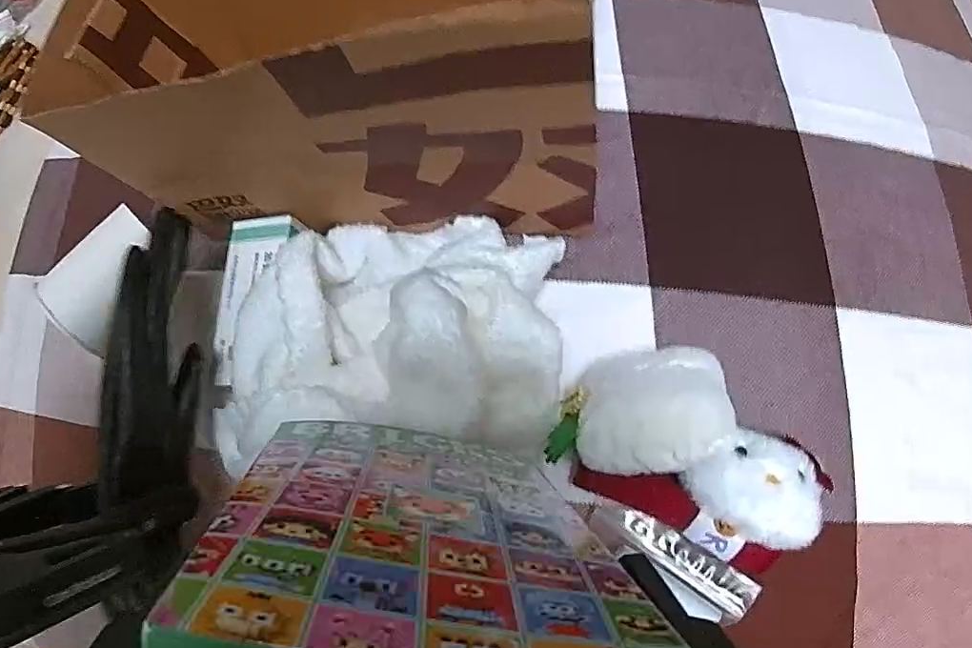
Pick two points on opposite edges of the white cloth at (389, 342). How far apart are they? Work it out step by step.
Physical span ≈ 14.3 cm
Edge pixels: (234, 356), (556, 328)
Apparent span = sqrt((556 - 234)^2 + (356 - 328)^2) = 323 px
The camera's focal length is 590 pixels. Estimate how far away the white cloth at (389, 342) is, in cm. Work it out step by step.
Depth = focal length * physical span / apparent span = 590 * 14.3 / 323 = 26.1 cm
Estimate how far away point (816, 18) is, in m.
0.24
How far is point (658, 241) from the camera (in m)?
0.26
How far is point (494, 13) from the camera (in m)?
0.13
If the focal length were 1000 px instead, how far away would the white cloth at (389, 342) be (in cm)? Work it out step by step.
Depth = focal length * physical span / apparent span = 1000 * 14.3 / 323 = 44.3 cm
